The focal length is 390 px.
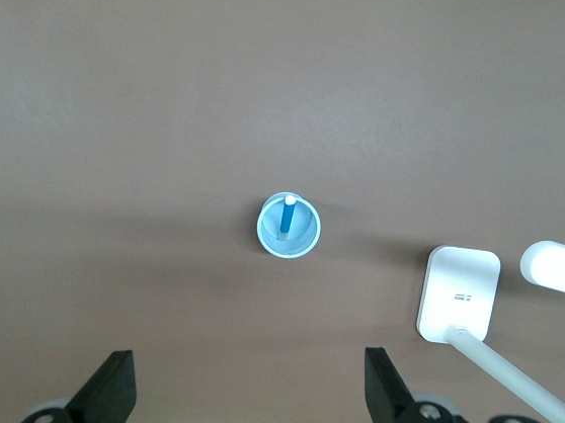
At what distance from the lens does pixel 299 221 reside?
0.63 metres

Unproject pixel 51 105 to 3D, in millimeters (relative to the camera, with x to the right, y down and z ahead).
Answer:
(-370, -169, 616)

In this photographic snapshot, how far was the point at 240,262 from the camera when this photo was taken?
2.156 feet

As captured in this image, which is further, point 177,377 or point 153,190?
point 177,377

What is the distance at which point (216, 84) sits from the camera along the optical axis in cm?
61.9

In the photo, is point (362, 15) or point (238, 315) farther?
point (238, 315)

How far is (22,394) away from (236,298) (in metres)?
0.42

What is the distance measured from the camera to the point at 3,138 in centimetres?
62.0

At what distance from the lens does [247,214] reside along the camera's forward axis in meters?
0.65

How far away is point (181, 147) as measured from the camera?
0.63m

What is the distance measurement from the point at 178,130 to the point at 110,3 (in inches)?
8.56

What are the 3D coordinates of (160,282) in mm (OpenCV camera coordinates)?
(-207, 121, 658)

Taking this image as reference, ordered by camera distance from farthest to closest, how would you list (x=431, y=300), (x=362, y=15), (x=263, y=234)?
(x=431, y=300) → (x=362, y=15) → (x=263, y=234)

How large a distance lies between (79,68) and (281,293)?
49.0 centimetres

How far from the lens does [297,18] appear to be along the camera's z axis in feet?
2.00

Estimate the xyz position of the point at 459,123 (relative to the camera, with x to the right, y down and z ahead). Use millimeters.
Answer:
(286, -142, 637)

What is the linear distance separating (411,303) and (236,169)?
37.4 cm

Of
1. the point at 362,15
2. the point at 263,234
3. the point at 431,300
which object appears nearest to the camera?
the point at 263,234

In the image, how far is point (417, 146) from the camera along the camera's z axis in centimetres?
64.0

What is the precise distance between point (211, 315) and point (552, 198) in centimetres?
60.7

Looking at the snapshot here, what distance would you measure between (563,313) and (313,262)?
1.470ft

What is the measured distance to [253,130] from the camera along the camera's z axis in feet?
2.07
